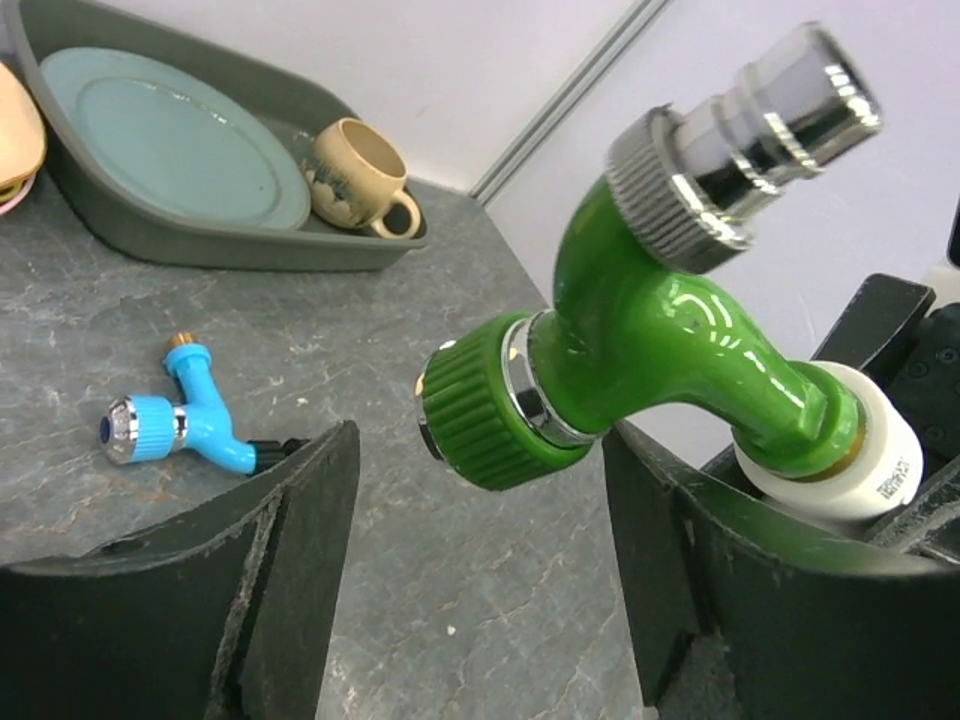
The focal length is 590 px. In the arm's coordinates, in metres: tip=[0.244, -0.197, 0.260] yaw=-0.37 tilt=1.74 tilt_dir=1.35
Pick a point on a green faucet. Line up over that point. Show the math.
Green faucet: at (645, 345)
Where the gripper would land: below the image
Error right in the image ≈ -0.008 m
Error up in the image ≈ -0.026 m (measured in the arm's xy plane; from this camera angle, the point appears above the landing spot)
Image right, in the arm's axes = (cos(yaw), sin(yaw)) = (cos(-0.37), sin(-0.37)) = (0.932, -0.362)
Image up, in the arm's axes = (-sin(yaw), cos(yaw)) = (0.362, 0.932)
Move = error right · image right + error up · image up = -0.008 · (0.932, -0.362) + (-0.026) · (0.362, 0.932) = (-0.017, -0.021) m
New position = tip + move = (0.244, -0.197) + (-0.017, -0.021) = (0.227, -0.218) m
Length of the move = √((-0.017)² + (-0.021)²) = 0.027 m
Lined up before the move (within 0.02 m)? 0.027 ≥ 0.02, so no
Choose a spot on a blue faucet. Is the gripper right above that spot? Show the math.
Blue faucet: at (189, 419)
Where the gripper would land: below the image
Error right in the image ≈ -0.053 m
Error up in the image ≈ 0.147 m
Image right, in the arm's axes = (cos(yaw), sin(yaw)) = (cos(-0.37), sin(-0.37)) = (0.932, -0.362)
Image up, in the arm's axes = (-sin(yaw), cos(yaw)) = (0.362, 0.932)
Move = error right · image right + error up · image up = -0.053 · (0.932, -0.362) + 0.147 · (0.362, 0.932) = (0.004, 0.156) m
New position = tip + move = (0.244, -0.197) + (0.004, 0.156) = (0.248, -0.041) m
Length of the move = √(0.004² + 0.156²) = 0.156 m
Lined up (within 0.02 m)? 0.156 ≥ 0.02, so no
